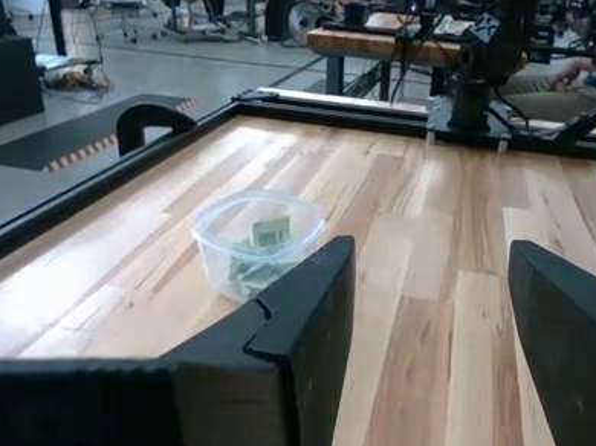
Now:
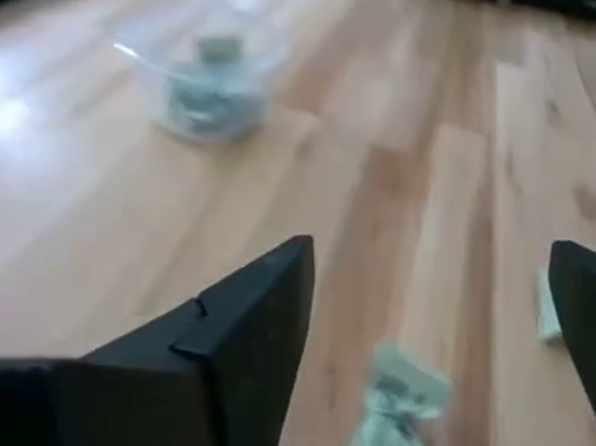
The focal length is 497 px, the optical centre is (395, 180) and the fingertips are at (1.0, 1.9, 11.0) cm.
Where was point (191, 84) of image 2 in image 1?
[249, 260]
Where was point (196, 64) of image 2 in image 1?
[252, 243]
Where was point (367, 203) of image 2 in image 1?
[401, 351]
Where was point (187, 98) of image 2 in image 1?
[244, 271]
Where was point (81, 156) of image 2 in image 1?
[161, 328]
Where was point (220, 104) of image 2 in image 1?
[272, 273]
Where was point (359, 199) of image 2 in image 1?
[394, 347]
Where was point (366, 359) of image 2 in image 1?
out of view
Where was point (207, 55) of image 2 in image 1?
[260, 235]
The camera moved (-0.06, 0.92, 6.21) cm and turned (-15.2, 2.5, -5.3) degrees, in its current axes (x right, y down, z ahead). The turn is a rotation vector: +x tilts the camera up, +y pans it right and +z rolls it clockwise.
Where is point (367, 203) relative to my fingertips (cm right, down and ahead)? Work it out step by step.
In image 1: (401, 351)
Lens distortion: small
Without the rotation = (401, 351) rotated by (15.2, -2.5, 5.3) degrees = (370, 212)
Disparity in y = 212 - 203 = 9 px, too small to triangulate
Depth ≈ 29.2 cm
Right of the camera = (x - centre x) × depth / focal length = (367 - 395) × 29.2 / 497 = -1.6 cm
Down from the camera = (y - centre y) × depth / focal length = (203 - 180) × 29.2 / 497 = 1.4 cm
Offset = (right, down, depth) - fingertips = (-1.6, 1.4, 29.2) - (1.0, 1.9, 11.0) = (-2.6, -0.5, 18.2) cm
Would the fingertips close on that exact spot? no
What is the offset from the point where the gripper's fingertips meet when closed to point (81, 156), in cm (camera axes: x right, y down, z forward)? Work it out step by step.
In image 1: (161, 328)
Lens distortion: small
Without the rotation = (161, 328) rotated by (15.2, -2.5, 5.3) degrees = (137, 171)
Disparity in x = 137 - 81 = 56 px
Pixels from centre = 137 - 395 = -258 px
Depth = (focal length × move right - pixels from centre × move ahead) / disparity = (497 × (-0.06) - (-258) × 6.21) / 56 = (-29.82 - (-1602.18)) / 56 = 1572.36 / 56 = 28.1 cm
Right of the camera ≈ -18.0 cm
Down from the camera ≈ -1.4 cm
Offset = (right, down, depth) - fingertips = (-18.0, -1.4, 28.1) - (1.0, 1.9, 11.0) = (-19.0, -3.3, 17.1) cm
Would the fingertips close on that exact spot? no
